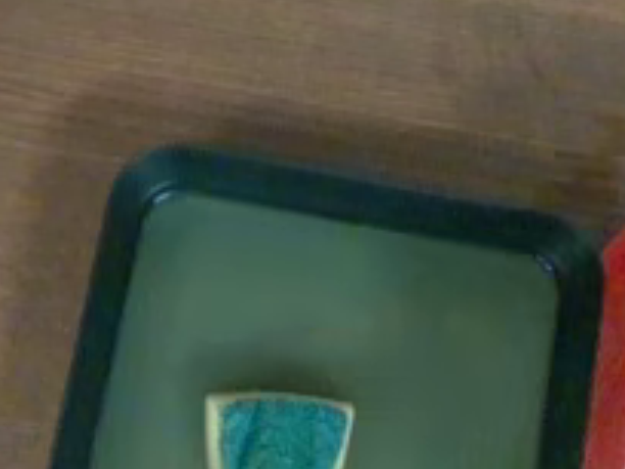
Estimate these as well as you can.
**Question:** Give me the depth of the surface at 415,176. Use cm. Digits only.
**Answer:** 42.2

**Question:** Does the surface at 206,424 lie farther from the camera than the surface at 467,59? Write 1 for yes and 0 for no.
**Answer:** 0

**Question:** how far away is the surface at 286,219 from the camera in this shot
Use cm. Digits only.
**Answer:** 40.8

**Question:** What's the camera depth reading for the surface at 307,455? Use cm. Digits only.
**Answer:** 35.8

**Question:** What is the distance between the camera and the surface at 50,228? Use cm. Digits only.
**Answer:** 41.1

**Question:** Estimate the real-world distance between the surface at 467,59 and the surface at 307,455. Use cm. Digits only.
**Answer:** 18.8

